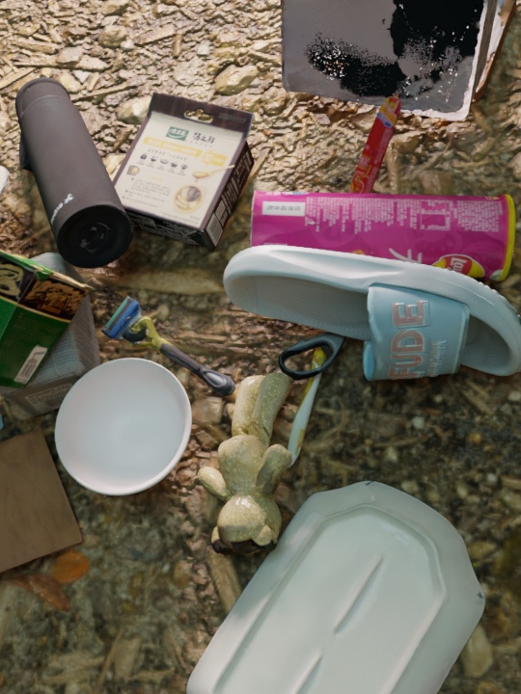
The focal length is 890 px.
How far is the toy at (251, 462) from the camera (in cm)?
72.6
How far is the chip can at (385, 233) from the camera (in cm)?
74.6
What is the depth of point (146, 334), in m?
0.787
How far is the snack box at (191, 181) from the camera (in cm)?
85.0
